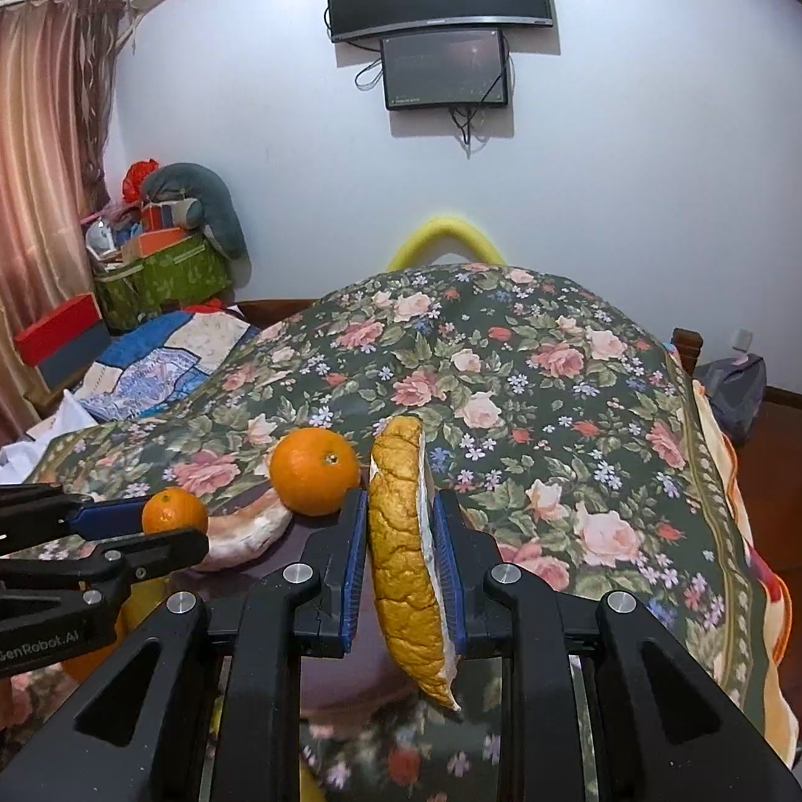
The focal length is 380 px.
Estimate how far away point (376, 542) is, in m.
0.098
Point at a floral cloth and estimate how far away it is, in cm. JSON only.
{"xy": [562, 432], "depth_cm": 31.5}
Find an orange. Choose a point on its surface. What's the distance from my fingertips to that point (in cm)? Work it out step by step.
Where the fingertips would meet: pixel (399, 514), depth ≈ 12.9 cm
Orange: pixel (313, 466), depth ≈ 24.3 cm
Forward = object depth - fingertip depth = 24.3 - 12.9 = 11.4 cm
Right of the fingertips ≈ -5.5 cm
Down from the fingertips ≈ 0.1 cm
Straight-line distance = √(forward² + right² + down²) = √(11.4² + (-5.5)² + 0.1²) = 12.7 cm
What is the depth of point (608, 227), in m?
1.036
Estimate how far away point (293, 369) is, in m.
0.466
